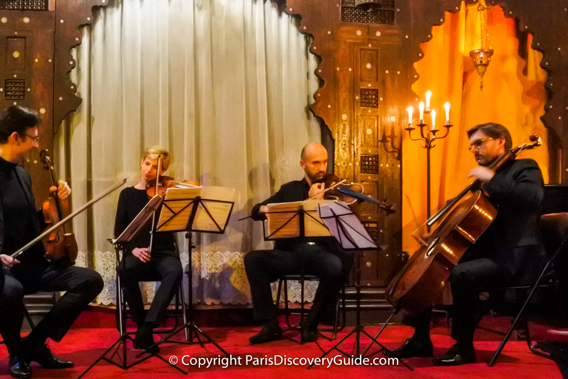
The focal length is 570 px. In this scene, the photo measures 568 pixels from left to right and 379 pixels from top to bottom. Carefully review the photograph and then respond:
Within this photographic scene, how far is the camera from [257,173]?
5.06 meters

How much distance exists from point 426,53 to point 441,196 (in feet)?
4.40

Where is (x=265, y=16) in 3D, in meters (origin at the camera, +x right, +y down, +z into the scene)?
(-0.17, -1.56, 5.16)

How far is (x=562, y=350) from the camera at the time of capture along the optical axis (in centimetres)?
174

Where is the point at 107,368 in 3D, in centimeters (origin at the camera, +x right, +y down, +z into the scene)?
(-104, 105, 336)

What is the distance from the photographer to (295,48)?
5172mm

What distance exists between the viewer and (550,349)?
1755 mm

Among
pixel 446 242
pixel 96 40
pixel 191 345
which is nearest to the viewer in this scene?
pixel 446 242

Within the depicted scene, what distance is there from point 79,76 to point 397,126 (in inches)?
111

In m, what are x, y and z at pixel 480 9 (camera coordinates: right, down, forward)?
(1.83, -1.67, 5.32)

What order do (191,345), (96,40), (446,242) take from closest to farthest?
1. (446,242)
2. (191,345)
3. (96,40)

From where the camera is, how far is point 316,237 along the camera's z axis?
437cm

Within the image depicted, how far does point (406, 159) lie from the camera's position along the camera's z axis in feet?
17.1

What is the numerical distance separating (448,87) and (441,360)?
2829 millimetres

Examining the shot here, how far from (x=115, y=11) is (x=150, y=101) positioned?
85cm

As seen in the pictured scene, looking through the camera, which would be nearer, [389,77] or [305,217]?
[305,217]

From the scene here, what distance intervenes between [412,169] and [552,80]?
152 cm

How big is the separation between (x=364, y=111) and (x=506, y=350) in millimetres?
2318

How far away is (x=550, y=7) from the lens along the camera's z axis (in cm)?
528

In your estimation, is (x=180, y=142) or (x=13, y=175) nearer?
(x=13, y=175)

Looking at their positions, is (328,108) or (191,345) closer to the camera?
(191,345)

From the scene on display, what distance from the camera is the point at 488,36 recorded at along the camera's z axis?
5.38 metres

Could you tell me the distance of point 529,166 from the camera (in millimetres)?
3537
